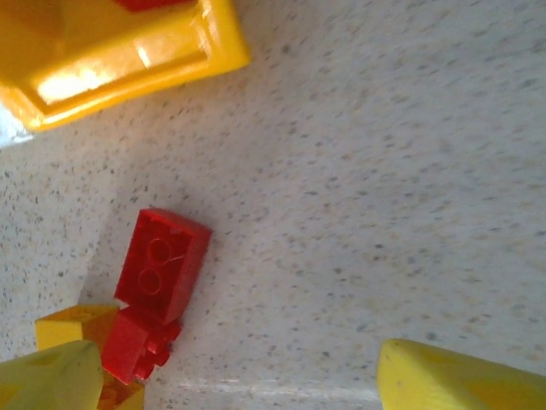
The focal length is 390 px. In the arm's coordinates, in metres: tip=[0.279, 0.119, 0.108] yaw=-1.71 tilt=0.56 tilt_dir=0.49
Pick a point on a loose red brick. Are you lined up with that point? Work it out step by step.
Loose red brick: at (163, 264)
Going straight down, the gripper lands at: (308, 284)
Error right in the picture ≈ -0.064 m
Error up in the picture ≈ 0.010 m
Picture right, in the arm's axes = (cos(yaw), sin(yaw)) = (cos(-1.71), sin(-1.71)) = (-0.139, -0.990)
Picture up, in the arm's axes = (-sin(yaw), cos(yaw)) = (0.990, -0.139)
Move = error right * picture right + error up * picture up = -0.064 * (-0.139, -0.990) + 0.010 * (0.990, -0.139) = (0.019, 0.062) m
Target = tip + move = (0.279, 0.119) + (0.019, 0.062) = (0.298, 0.181) m
Distance to move = sqrt(0.019^2 + 0.062^2) = 0.065 m
Lined up (within 0.02 m)? 0.065 >= 0.02, so no
